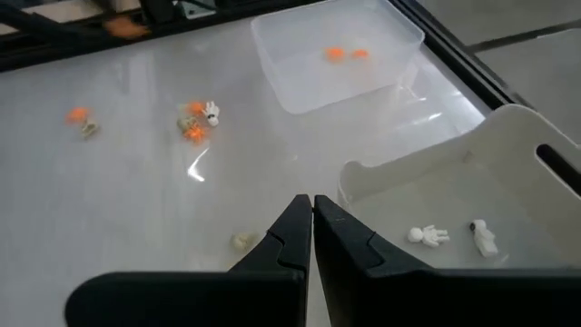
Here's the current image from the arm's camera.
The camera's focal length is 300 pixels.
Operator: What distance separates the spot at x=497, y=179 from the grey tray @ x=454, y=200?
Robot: The spot at x=497, y=179 and the grey tray @ x=454, y=200 are 0.05 m apart.
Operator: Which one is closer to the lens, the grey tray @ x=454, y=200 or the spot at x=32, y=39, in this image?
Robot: The grey tray @ x=454, y=200 and the spot at x=32, y=39 differ in depth, and the closer of them is the grey tray @ x=454, y=200.
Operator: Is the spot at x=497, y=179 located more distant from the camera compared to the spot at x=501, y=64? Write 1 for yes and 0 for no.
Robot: 0
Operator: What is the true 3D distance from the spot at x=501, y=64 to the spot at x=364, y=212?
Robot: The 3D distance between the spot at x=501, y=64 and the spot at x=364, y=212 comes to 1.75 m.
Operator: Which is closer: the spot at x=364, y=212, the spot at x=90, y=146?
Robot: Between the spot at x=364, y=212 and the spot at x=90, y=146, the lens is nearest to the spot at x=364, y=212.
